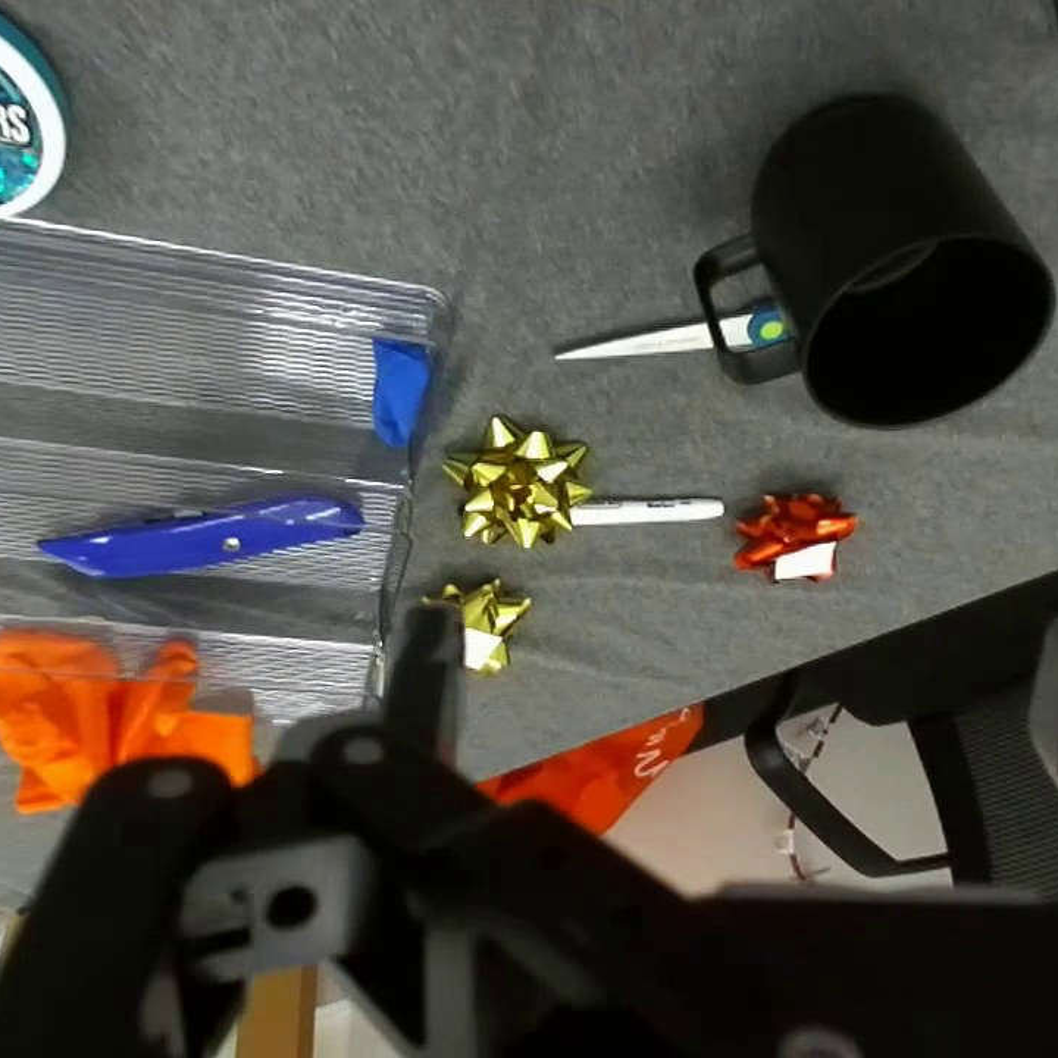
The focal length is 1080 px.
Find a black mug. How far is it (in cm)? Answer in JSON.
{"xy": [889, 247], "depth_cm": 33.9}
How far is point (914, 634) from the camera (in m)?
1.176
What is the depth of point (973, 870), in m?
1.191
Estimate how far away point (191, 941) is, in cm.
9.9
